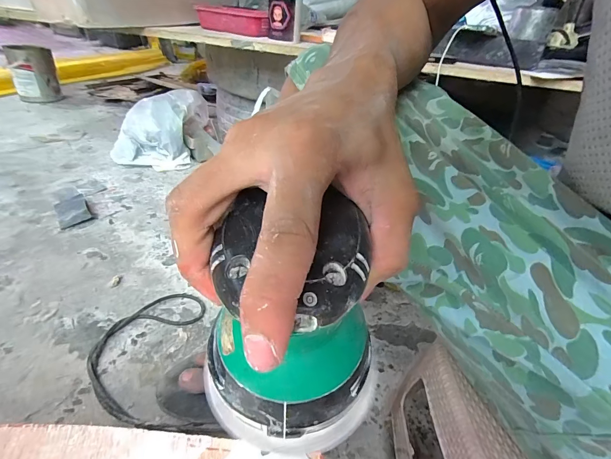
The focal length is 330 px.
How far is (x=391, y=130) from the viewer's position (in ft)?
0.560

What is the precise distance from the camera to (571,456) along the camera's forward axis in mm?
218

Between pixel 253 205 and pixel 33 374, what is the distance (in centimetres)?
53.9

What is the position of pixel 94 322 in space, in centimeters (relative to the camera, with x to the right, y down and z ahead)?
(-36.2, 16.0, 57.1)

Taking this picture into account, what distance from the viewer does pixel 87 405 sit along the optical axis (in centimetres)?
46.2

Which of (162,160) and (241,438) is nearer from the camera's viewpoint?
(241,438)

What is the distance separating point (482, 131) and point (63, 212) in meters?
0.885

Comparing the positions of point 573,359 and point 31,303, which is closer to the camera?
point 573,359

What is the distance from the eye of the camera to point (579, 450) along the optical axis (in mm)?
211

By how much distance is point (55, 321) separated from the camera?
55.4cm

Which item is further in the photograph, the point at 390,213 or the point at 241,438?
the point at 241,438

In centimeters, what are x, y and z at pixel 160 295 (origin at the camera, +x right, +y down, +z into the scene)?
(-27.9, 12.6, 64.0)

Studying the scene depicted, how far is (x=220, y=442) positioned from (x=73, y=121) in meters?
1.506

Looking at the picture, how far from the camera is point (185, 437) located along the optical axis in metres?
0.205

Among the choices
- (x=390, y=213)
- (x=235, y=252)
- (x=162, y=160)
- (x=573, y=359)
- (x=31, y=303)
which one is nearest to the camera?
(x=235, y=252)

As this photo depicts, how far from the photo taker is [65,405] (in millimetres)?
453

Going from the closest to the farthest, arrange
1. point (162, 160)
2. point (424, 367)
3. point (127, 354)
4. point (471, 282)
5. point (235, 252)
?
1. point (235, 252)
2. point (471, 282)
3. point (424, 367)
4. point (127, 354)
5. point (162, 160)

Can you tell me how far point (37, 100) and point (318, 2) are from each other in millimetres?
1264

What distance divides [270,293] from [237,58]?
41.29 inches

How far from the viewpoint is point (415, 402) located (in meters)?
0.523

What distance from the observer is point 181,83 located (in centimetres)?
200.1

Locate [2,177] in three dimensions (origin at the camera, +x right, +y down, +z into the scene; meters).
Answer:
(-0.826, -0.141, 0.907)
